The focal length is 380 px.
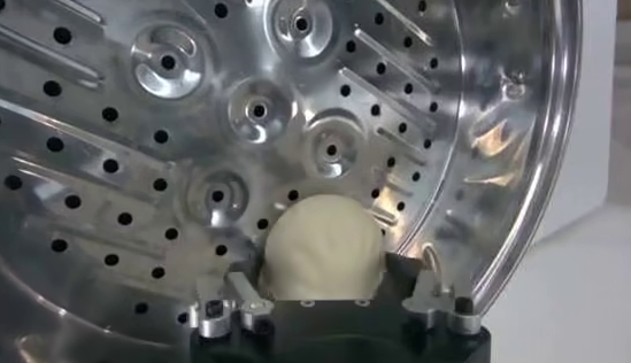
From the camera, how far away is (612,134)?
0.90m

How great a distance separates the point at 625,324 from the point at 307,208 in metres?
0.44

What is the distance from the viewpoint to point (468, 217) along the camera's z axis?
250mm

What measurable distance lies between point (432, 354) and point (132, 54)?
17.9cm

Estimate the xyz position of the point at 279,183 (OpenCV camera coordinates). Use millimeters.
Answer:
(-21, 1, 220)

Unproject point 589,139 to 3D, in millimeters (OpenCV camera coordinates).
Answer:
(403, -62, 561)

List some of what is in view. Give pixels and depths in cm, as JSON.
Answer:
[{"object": "perforated tray", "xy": [226, 98], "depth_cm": 19.5}, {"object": "bun", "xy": [320, 247], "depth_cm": 22.9}]

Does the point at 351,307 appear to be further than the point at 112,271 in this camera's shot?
No

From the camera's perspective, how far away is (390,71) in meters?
0.23

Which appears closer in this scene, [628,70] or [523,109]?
[523,109]

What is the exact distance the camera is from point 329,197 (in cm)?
22.3

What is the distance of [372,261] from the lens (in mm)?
233

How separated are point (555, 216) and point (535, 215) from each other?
1.361 feet

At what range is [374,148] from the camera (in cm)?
23.7

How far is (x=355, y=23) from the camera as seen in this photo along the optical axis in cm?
21.2

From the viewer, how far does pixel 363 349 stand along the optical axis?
134 millimetres

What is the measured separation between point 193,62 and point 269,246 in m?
0.12

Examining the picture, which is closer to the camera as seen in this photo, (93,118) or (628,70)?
(93,118)
